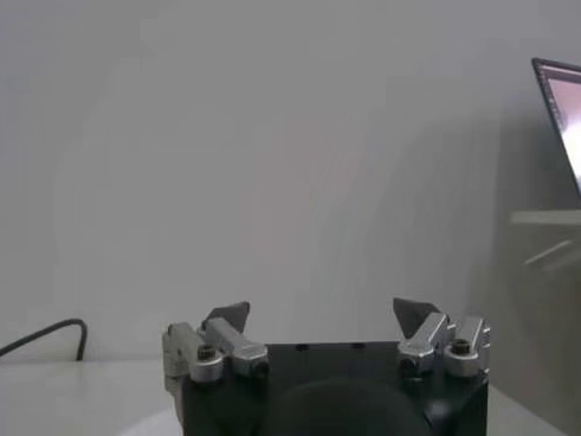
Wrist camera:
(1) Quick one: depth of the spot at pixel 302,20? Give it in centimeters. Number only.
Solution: 59.8
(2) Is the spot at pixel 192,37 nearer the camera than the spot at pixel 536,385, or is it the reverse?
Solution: spot at pixel 192,37
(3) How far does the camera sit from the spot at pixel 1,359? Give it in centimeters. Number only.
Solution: 51.4
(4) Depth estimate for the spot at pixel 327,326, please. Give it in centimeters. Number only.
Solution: 59.7
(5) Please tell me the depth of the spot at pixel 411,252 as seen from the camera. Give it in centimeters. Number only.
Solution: 62.4
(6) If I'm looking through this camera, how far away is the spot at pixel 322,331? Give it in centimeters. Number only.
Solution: 59.6
